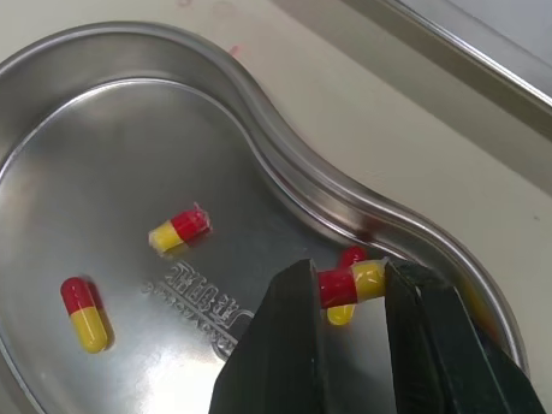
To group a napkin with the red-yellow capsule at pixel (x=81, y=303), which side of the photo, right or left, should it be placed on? left
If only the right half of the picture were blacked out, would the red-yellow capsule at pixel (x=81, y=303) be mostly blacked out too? no
